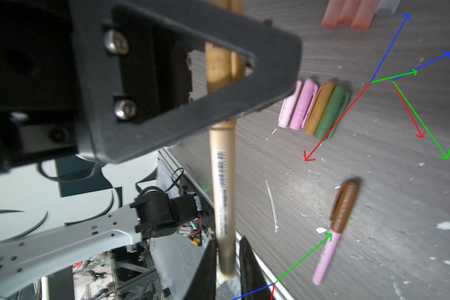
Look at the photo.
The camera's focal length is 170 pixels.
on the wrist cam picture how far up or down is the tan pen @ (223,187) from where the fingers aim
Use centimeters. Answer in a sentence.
Shift 3.6 cm up to line up.

